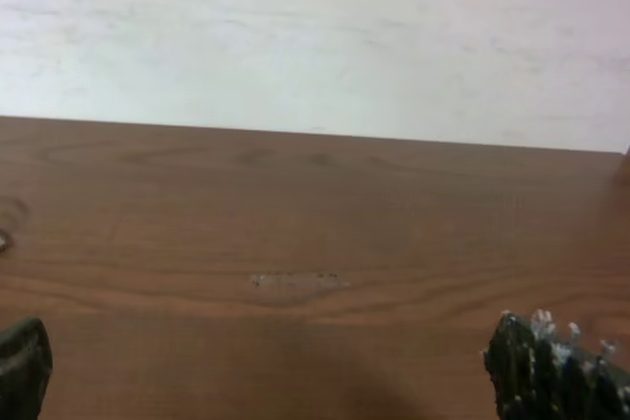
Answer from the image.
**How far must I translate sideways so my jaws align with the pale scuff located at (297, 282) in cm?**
Close to 2.8 cm to the right.

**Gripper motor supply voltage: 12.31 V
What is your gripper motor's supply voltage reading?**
12.31 V

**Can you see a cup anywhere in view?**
No, there isn't one.

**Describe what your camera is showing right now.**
A brown wood-grain surface takes up most of the view, with a pale, slightly mottled area beyond its far edge. There is a small worn mark near the middle of the wood, and part of something small shows at the left edge. Dark gripper fingertips poke in at the lower corners, the right one with a rough, whitish-flecked tip.

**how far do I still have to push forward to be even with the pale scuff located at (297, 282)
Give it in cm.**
Still 23.3 cm.

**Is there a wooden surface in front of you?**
Yes, a brown surface with visible wood grain fills most of the view.

